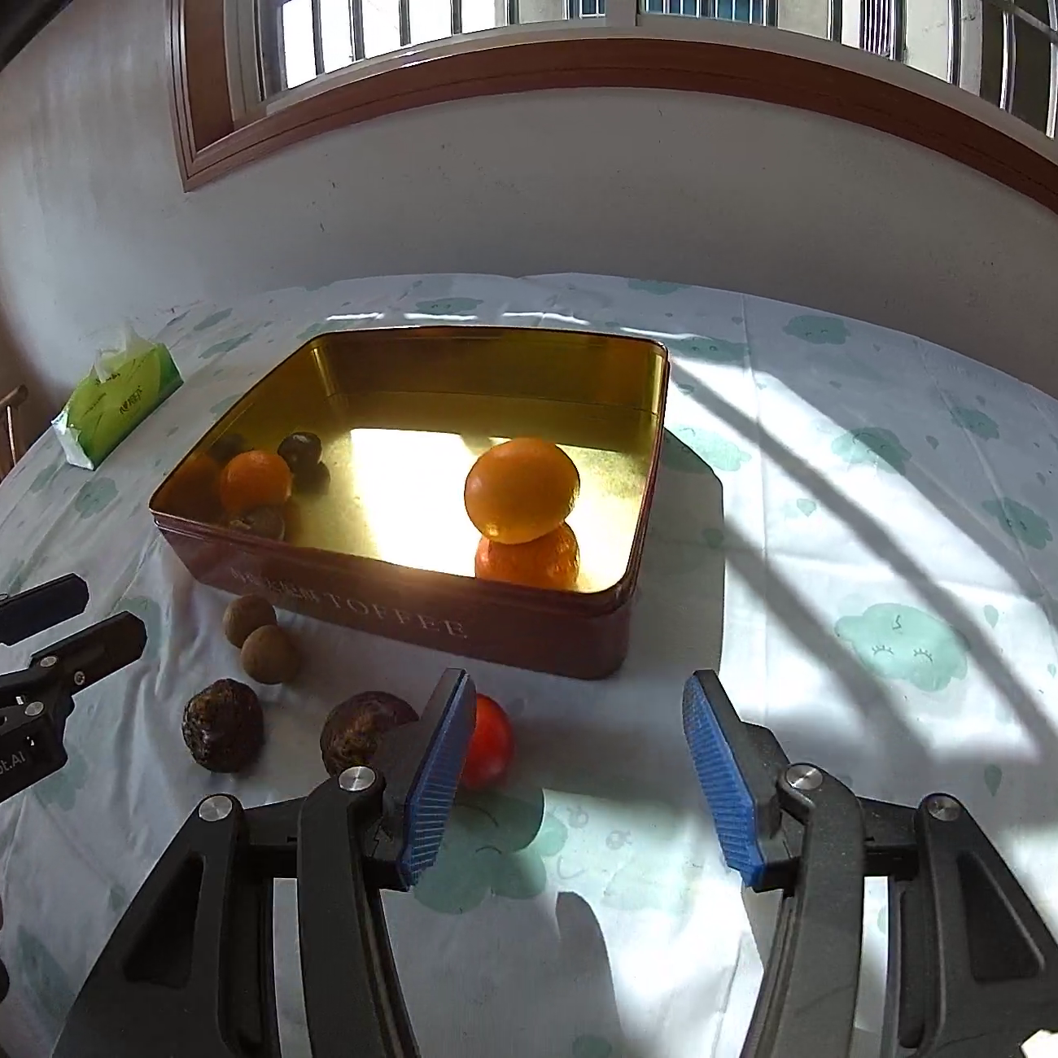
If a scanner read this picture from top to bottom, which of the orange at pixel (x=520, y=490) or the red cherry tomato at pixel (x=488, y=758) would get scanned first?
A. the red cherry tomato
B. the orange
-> B. the orange
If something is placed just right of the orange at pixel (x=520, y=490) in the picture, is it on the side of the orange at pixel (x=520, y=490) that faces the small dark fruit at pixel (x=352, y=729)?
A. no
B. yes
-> A. no
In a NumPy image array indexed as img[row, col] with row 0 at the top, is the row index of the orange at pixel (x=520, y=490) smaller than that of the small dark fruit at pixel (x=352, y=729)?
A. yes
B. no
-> A. yes
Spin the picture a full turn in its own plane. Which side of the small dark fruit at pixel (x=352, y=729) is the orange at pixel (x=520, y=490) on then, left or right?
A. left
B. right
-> B. right
